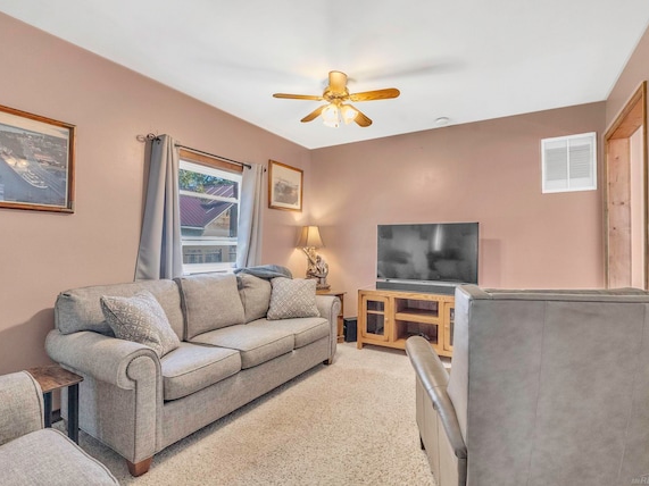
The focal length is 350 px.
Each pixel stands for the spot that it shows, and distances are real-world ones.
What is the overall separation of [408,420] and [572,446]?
1.47 m

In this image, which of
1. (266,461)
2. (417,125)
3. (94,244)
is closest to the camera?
(266,461)

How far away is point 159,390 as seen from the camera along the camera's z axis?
1.86 metres

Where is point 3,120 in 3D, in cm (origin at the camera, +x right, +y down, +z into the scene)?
(-193, -74, 213)

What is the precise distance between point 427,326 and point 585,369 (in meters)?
3.06

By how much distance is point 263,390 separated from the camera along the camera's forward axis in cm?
256

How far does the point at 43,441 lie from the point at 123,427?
63cm

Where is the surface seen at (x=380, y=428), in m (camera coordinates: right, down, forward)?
(0.36, 1.19, 2.20)

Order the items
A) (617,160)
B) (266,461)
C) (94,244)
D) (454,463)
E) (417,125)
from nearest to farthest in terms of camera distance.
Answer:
1. (454,463)
2. (266,461)
3. (94,244)
4. (617,160)
5. (417,125)

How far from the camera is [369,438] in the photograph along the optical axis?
2.09 meters

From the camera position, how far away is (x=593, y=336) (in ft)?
2.96

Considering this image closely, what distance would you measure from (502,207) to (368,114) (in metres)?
1.74

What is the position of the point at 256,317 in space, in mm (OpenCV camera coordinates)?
(-635, 696, 3243)

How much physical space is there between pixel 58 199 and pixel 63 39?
1078mm

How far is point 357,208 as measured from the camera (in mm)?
4534

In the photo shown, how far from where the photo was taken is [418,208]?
4120 mm

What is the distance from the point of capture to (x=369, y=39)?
7.44 ft

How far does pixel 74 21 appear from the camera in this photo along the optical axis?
2167 mm

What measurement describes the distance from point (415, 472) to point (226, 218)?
9.81 ft

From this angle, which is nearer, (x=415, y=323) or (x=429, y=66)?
(x=429, y=66)

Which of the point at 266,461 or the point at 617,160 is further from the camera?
the point at 617,160

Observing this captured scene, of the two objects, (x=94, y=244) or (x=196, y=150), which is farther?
(x=196, y=150)

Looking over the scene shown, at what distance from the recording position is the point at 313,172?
4.89 metres
